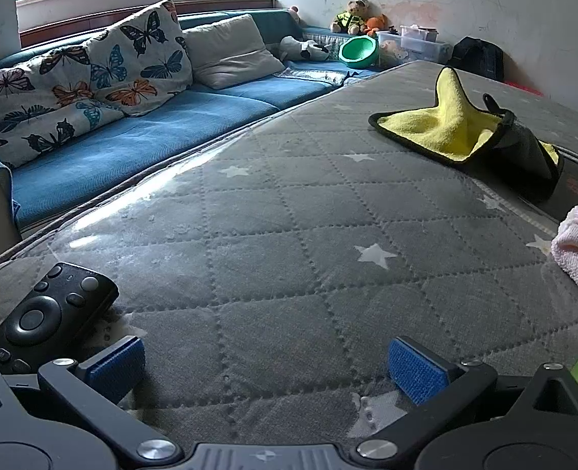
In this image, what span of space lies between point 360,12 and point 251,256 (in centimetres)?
264.4

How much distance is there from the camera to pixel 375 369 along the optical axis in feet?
0.492

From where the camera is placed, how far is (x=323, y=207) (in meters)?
0.253

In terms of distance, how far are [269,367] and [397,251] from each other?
10.8cm

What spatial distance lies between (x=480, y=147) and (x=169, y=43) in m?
1.684

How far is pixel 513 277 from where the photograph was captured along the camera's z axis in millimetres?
201

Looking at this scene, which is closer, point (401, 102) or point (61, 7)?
point (401, 102)

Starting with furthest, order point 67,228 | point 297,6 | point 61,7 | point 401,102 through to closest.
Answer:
point 297,6 > point 61,7 > point 401,102 > point 67,228

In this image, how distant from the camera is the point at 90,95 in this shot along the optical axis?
1.289 metres

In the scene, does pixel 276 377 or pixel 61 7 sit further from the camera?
pixel 61 7

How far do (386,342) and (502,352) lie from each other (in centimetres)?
6.0

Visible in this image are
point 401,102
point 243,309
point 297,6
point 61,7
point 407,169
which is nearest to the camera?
point 243,309

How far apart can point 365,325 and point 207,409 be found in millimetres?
80

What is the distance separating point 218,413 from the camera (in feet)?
0.428

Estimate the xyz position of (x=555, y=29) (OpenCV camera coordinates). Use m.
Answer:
(1.651, -1.274, 1.647)

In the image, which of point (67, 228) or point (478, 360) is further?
point (67, 228)

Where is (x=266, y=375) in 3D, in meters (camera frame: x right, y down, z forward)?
(-0.009, 0.056, 0.146)

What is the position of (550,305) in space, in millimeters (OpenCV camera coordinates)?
(154, 39, 182)

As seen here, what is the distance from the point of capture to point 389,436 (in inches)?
2.51

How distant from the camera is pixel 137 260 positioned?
0.200m

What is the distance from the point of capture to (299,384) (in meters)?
0.144

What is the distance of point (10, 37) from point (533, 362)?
72.71 inches

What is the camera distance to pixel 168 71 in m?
1.578
